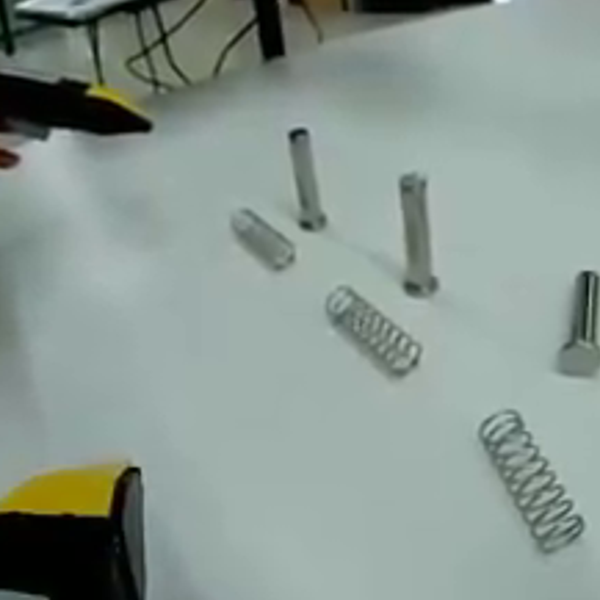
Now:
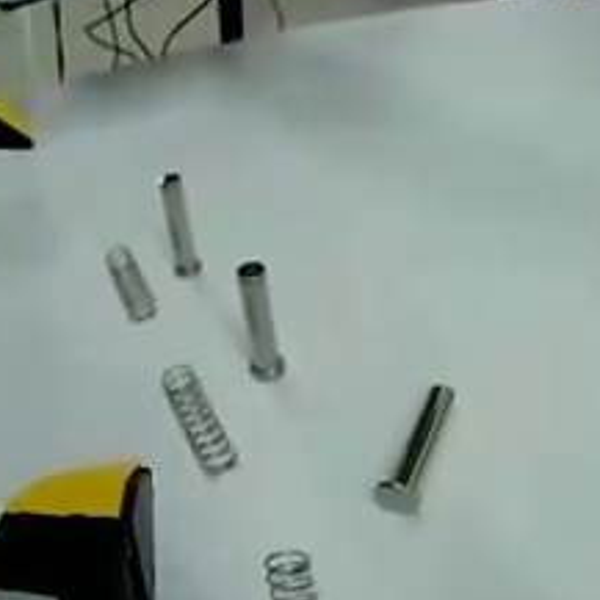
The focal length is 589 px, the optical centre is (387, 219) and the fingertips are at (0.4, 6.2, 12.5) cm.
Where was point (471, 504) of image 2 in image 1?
out of view
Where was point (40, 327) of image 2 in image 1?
[169, 291]
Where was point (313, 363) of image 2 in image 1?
[463, 275]
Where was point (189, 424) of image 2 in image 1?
[366, 337]
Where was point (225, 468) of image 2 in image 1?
[411, 367]
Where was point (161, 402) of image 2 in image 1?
[324, 329]
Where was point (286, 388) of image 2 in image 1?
[442, 300]
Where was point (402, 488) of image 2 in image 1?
[587, 345]
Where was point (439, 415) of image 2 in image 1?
[594, 295]
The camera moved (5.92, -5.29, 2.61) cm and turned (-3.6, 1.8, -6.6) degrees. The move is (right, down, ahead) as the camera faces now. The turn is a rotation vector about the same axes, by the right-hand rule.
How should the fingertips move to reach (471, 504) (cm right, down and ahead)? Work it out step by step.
In image 1: out of view, so can't triangulate
Depth ≈ 20.0 cm
Right of the camera ≈ 3.2 cm
Down from the camera ≈ 10.7 cm
Offset = (right, down, depth) - fingertips = (3.2, 10.7, 20.0) - (0.4, 6.2, 12.5) = (2.8, 4.5, 7.5) cm
Would the fingertips close on that exact spot? no
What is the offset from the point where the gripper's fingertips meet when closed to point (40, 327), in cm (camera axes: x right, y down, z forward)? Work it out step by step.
In image 1: (169, 291)
Lens distortion: too large to triangulate
Depth ≈ 26.9 cm
Right of the camera ≈ -18.4 cm
Down from the camera ≈ 5.7 cm
Offset = (right, down, depth) - fingertips = (-18.4, 5.7, 26.9) - (0.4, 6.2, 12.5) = (-18.8, -0.5, 14.4) cm
Would the fingertips close on that exact spot? no
